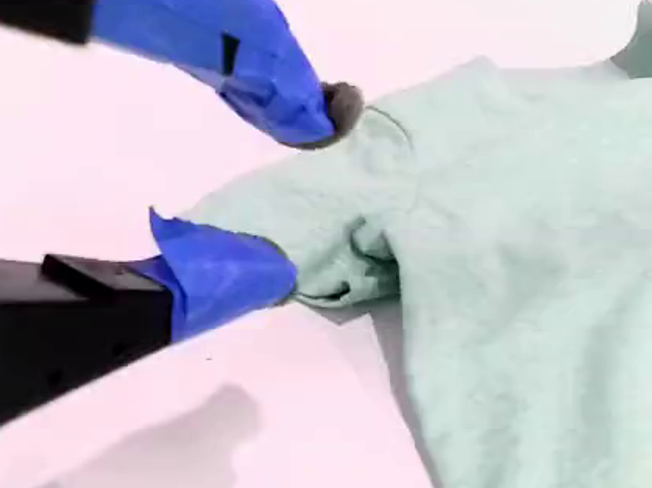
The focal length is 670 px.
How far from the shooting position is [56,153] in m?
0.24

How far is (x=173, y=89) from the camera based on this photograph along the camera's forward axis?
11.07 inches

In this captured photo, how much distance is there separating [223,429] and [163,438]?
0.01 meters

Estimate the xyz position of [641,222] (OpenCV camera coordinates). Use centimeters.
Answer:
(9.2, -0.7, 19.2)

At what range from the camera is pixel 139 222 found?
206 mm

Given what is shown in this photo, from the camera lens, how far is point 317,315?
17.0cm

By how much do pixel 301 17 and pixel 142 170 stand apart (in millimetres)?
160

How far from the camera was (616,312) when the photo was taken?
0.16 metres

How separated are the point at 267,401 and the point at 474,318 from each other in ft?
0.18

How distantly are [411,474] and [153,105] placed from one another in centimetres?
19.6

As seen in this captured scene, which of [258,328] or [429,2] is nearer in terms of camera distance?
[258,328]

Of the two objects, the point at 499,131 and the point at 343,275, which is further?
the point at 499,131

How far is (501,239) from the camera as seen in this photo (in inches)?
7.39

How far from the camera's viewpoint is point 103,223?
206 millimetres

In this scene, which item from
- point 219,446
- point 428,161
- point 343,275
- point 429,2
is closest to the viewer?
point 219,446

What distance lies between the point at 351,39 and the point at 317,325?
7.98 inches

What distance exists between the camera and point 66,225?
206 mm

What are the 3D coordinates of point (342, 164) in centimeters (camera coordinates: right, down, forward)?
(0.5, -2.8, 21.6)

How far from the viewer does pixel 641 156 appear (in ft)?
0.72

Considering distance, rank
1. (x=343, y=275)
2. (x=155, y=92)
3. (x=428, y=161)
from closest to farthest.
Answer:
(x=343, y=275), (x=428, y=161), (x=155, y=92)

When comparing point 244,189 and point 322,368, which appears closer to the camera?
point 322,368

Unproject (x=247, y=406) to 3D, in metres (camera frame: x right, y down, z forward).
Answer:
(-0.017, 0.039, 0.147)

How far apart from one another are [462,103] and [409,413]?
0.14m
